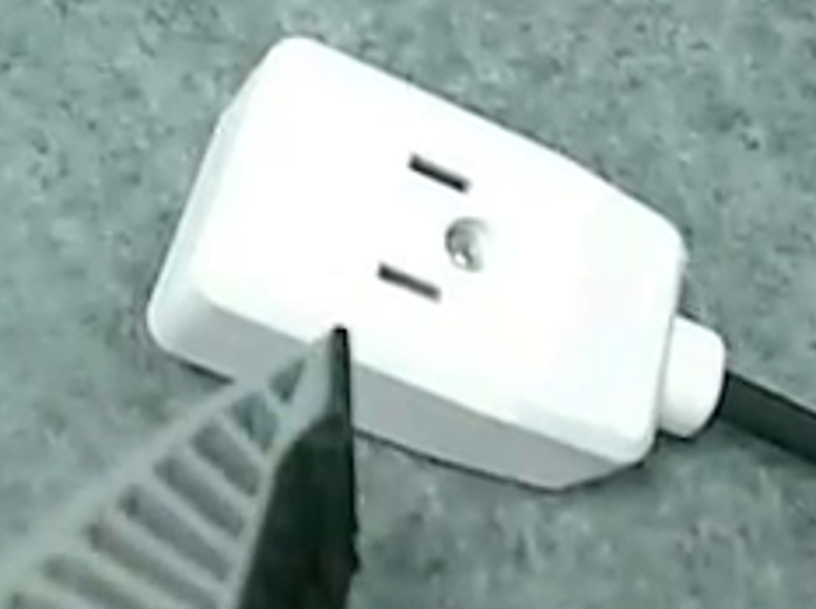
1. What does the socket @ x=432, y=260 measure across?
Approximately 3.3 cm.
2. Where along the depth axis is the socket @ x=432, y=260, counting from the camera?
15.4 cm, roughly.
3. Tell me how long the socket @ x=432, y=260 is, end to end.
Around 5.7 cm long.
